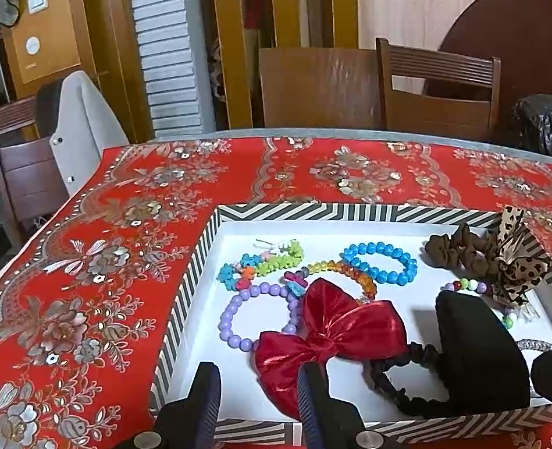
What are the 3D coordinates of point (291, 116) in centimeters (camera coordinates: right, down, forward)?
(5.0, -33.4, 107.1)

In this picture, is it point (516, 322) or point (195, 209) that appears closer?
point (516, 322)

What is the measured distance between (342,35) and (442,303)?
3.172ft

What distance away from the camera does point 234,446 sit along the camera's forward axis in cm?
18.6

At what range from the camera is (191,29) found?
1029 millimetres

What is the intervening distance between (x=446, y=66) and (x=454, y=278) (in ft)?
2.729

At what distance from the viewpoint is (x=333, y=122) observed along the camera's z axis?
1.043m

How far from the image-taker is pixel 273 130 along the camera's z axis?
0.678 m

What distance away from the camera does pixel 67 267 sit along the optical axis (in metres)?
0.350

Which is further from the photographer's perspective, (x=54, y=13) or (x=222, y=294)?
(x=54, y=13)

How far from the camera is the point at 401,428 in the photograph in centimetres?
16.1

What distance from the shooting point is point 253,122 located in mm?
1180

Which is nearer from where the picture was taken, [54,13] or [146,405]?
[146,405]

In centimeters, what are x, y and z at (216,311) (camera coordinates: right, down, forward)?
(-4.8, 7.0, 28.3)

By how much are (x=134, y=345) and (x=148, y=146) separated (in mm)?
439

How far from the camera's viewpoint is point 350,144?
582 millimetres

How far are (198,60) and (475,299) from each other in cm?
115.1

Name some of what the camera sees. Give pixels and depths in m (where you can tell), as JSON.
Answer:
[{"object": "striped-rim white tray", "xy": [186, 309], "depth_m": 0.256}, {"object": "blue bead bracelet", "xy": [380, 262]}, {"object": "red bow", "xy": [333, 335], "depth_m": 0.232}]
